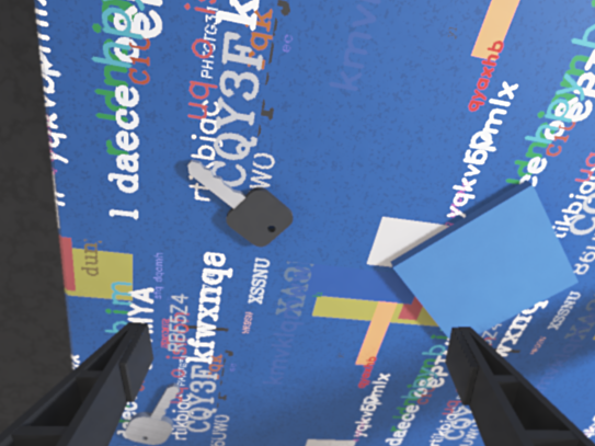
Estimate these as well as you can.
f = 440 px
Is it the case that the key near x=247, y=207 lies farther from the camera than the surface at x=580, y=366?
No.
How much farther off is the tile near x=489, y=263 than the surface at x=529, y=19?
About 5.7 centimeters.
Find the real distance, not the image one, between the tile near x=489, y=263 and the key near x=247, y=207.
About 12.9 centimeters.
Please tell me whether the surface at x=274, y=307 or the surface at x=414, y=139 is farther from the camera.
The surface at x=274, y=307.
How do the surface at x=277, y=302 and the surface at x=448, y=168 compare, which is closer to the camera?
The surface at x=448, y=168.
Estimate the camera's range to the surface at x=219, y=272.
About 22.3 centimeters.
